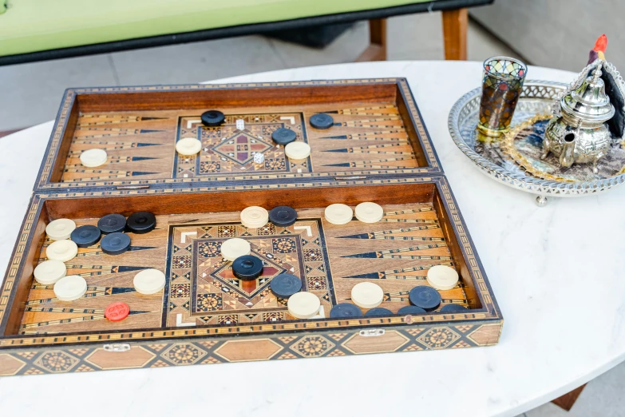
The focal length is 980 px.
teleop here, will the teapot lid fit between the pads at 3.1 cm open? nope
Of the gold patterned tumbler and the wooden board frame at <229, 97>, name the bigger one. I think the wooden board frame.
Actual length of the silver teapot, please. 12.9 cm, roughly.
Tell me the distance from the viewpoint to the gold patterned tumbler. The depth is 122.9 cm.
